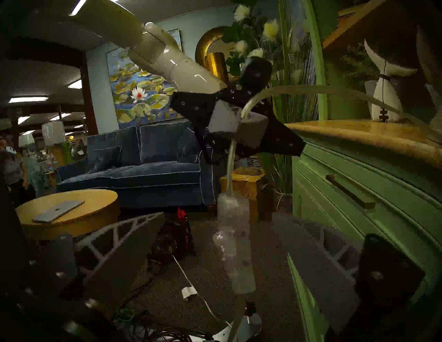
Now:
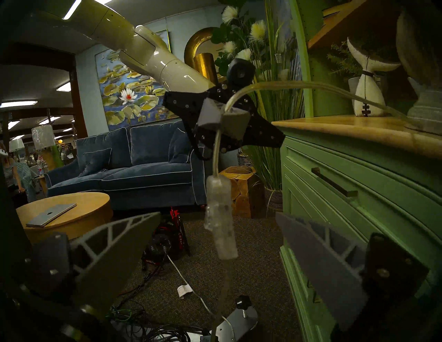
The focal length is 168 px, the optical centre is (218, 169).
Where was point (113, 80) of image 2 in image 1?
[124, 79]
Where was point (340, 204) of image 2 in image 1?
[355, 215]
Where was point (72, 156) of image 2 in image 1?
[82, 152]
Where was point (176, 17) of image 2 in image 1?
[188, 16]
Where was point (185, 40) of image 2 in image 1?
[196, 39]
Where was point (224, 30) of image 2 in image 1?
[236, 30]
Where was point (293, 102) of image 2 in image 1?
[306, 103]
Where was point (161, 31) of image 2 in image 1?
[172, 29]
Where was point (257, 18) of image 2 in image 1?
[269, 17]
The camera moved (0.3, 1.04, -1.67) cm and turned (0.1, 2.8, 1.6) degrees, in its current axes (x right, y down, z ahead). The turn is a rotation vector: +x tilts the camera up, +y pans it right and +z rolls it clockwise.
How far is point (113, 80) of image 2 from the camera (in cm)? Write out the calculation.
Same point in image 1: (124, 79)
Lens distortion: too large to triangulate
Estimated depth: about 224.3 cm
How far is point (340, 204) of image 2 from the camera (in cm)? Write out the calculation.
Same point in image 1: (355, 215)
Lens distortion: too large to triangulate
Estimated depth: about 32.6 cm
